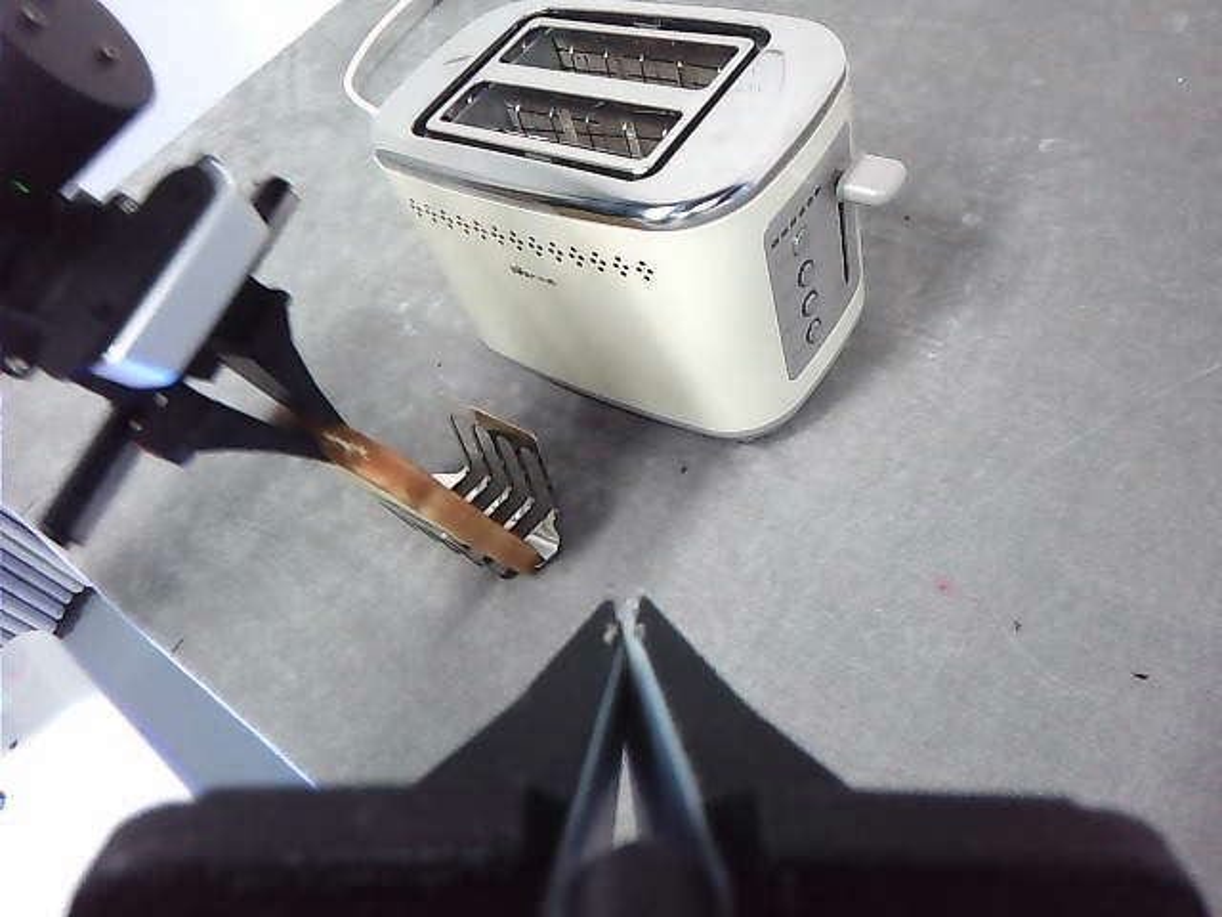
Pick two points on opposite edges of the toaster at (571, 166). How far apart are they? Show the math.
Real size ≈ 27.5 cm
Opposite edges: (383, 105), (860, 261)
Apparent size = sqrt((860 - 383)^2 + (261 - 105)^2) = 502 px
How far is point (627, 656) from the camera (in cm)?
10.8
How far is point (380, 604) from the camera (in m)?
0.51
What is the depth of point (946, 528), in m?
0.44
